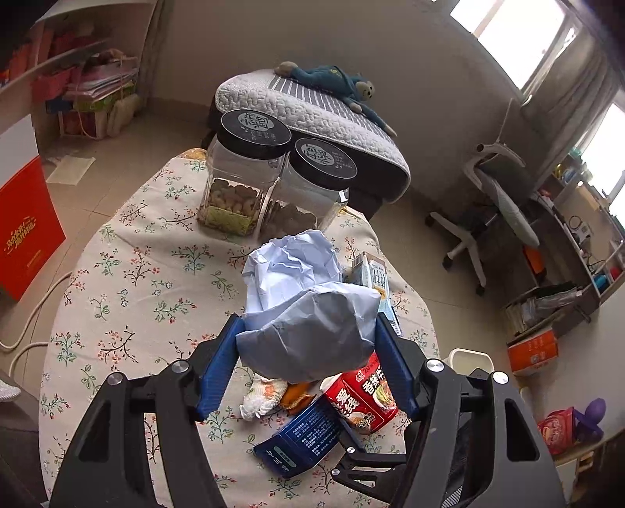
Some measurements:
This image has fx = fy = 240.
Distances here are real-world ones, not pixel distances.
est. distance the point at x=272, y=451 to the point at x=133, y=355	18.3 cm
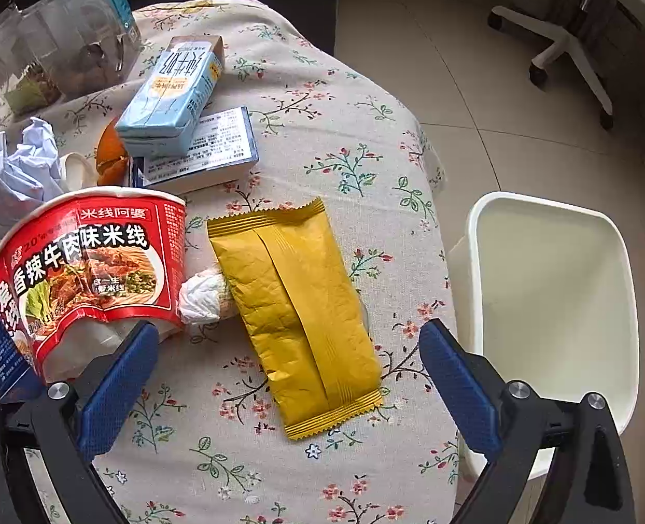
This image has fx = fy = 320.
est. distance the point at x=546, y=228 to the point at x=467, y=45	79.9 cm
